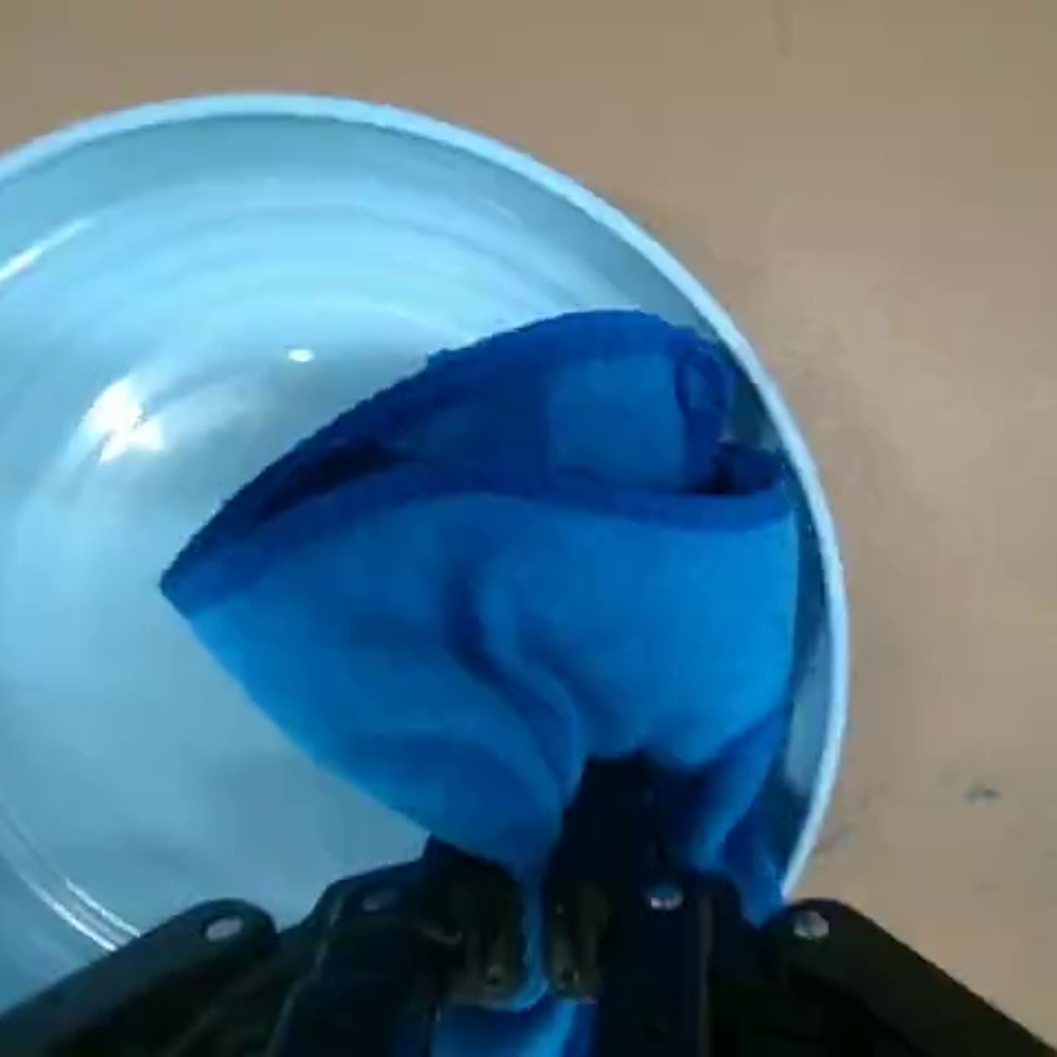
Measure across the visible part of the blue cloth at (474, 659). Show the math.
Real span ≈ 8.4 cm
Endpoints: (465, 847), (492, 338)
Apparent span = √((492 - 465)² + (847 - 338)²) = 510 px
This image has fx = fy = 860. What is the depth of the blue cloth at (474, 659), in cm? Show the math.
Distance from the camera = focal length · real span / apparent span = 860 · 8.4 / 510 = 14.2 cm
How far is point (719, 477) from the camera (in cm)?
15.3
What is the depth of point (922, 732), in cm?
18.2
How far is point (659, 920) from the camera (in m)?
0.096
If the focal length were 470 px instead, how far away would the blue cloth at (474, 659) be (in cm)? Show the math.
Distance from the camera = focal length · real span / apparent span = 470 · 8.4 / 510 = 7.7 cm
